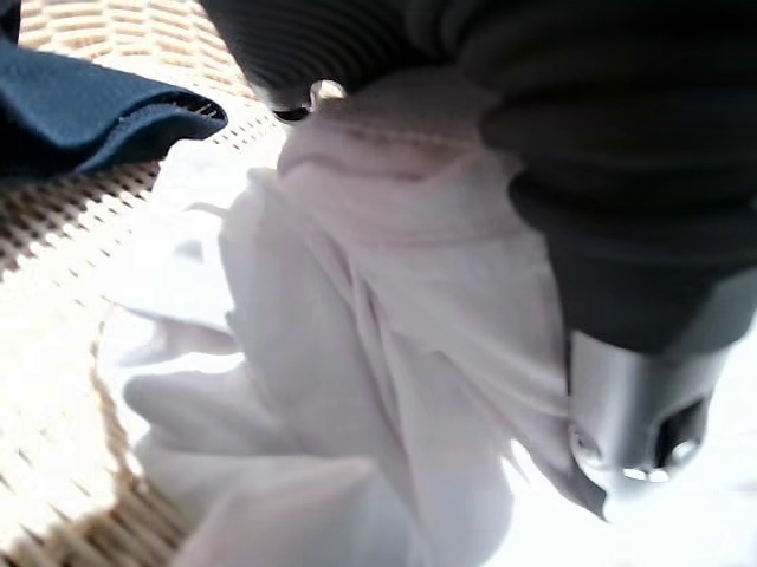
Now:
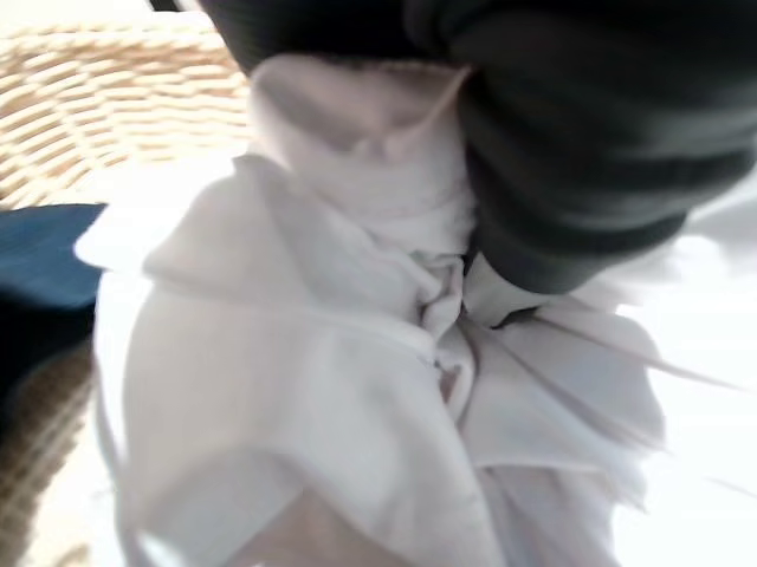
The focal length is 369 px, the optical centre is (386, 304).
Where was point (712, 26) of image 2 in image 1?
on the gripper
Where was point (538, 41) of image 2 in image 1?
on the gripper
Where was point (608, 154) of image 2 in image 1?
on the gripper
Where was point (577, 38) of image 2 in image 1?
on the gripper
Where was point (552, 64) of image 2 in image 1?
on the gripper
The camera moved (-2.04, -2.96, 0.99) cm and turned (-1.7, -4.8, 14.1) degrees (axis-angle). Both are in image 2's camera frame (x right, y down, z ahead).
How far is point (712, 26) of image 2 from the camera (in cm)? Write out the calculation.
In image 1: it moves with the camera, so can't triangulate
Depth by eye: about 4.1 cm
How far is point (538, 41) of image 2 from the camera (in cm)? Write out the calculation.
In image 1: it moves with the camera, so can't triangulate
Depth by eye: about 4.8 cm
